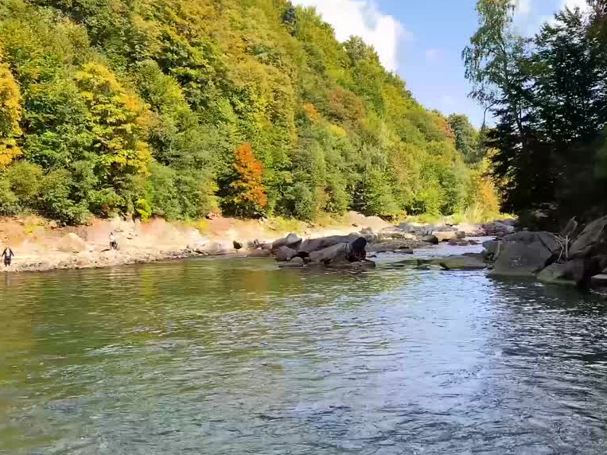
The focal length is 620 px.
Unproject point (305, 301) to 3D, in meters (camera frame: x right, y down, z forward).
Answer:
(0.06, 2.37, 20.00)

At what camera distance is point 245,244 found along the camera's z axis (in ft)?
163

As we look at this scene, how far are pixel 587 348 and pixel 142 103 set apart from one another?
4642cm

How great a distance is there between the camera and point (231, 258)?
38.6 m

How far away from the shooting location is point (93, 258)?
34942mm

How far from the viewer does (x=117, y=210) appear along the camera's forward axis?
150ft

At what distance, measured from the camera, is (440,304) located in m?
18.8

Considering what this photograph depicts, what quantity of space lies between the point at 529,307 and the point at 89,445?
44.4 ft

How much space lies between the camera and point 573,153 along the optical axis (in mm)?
31266

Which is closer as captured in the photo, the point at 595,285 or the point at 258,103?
the point at 595,285

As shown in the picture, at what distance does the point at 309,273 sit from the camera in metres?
29.0

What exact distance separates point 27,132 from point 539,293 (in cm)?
3647

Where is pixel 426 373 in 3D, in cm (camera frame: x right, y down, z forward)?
(217, 259, 1095)

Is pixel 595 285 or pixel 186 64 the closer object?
pixel 595 285

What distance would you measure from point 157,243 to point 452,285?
27930 mm

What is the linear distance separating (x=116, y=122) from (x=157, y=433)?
133ft

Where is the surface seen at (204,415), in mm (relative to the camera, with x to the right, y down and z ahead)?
(-1393, 2664, 8850)

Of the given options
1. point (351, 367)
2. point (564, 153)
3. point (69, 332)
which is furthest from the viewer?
point (564, 153)

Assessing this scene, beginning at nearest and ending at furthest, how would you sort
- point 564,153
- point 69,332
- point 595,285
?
1. point 69,332
2. point 595,285
3. point 564,153

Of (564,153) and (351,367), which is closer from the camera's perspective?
(351,367)

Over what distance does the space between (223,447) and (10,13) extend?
52.5 metres

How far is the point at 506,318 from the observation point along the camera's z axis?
52.7 ft

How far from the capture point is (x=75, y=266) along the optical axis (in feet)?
108
